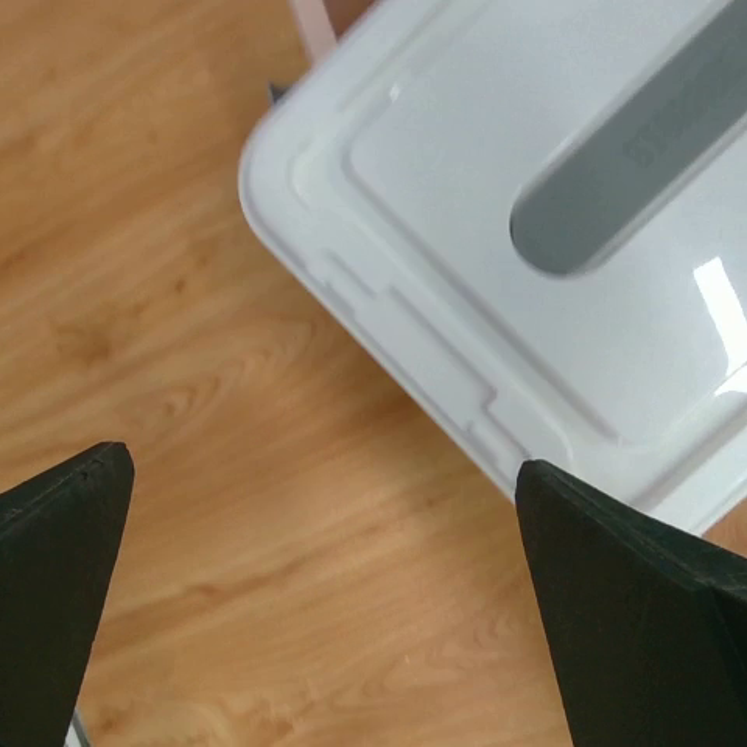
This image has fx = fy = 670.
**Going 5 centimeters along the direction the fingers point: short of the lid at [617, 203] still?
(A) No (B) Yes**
B

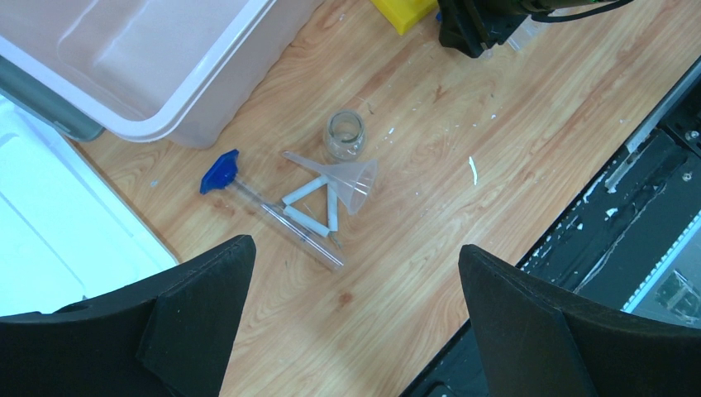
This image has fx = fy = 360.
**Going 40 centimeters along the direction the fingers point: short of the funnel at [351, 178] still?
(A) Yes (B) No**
B

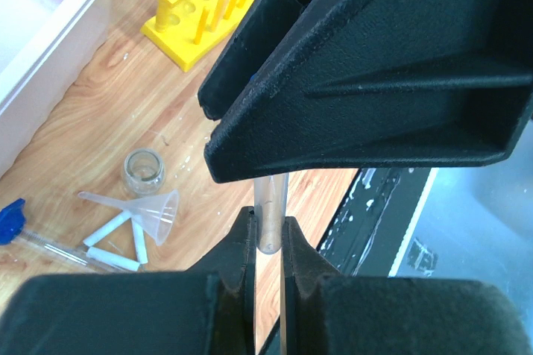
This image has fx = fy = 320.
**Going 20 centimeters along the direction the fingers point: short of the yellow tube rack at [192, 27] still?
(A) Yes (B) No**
A

